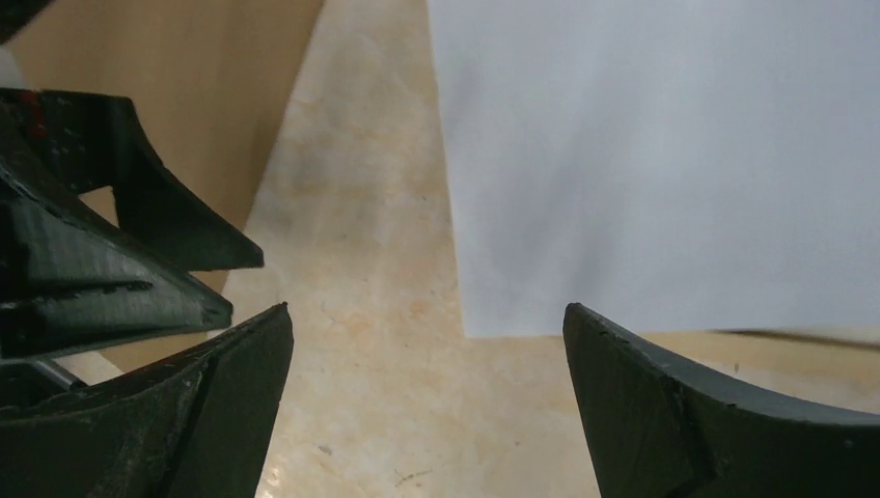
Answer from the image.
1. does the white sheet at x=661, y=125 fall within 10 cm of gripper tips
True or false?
false
